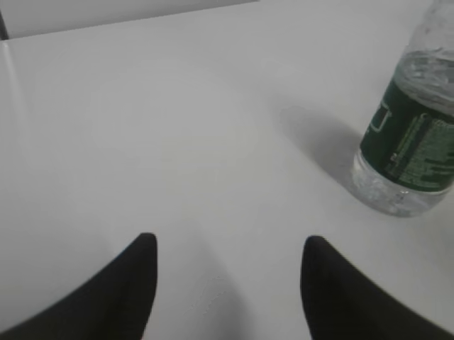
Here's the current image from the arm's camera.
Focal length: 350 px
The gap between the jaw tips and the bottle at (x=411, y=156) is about 12.7 centimetres.
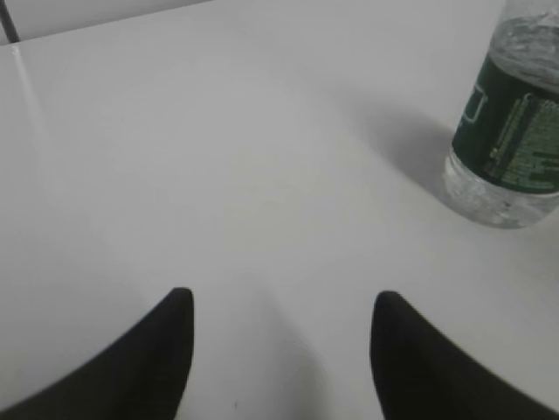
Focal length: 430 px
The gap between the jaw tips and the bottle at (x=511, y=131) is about 13.3 centimetres.
